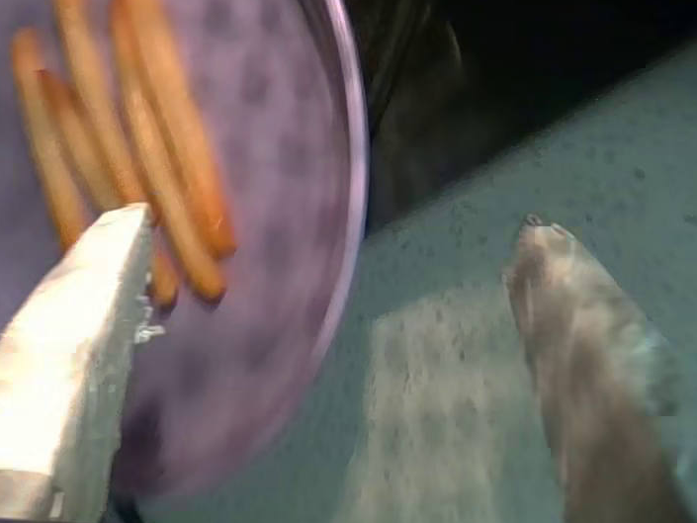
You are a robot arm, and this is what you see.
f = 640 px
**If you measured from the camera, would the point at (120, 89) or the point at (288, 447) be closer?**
The point at (120, 89)

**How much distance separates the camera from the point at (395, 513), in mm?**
227mm

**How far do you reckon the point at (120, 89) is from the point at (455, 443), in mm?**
164mm

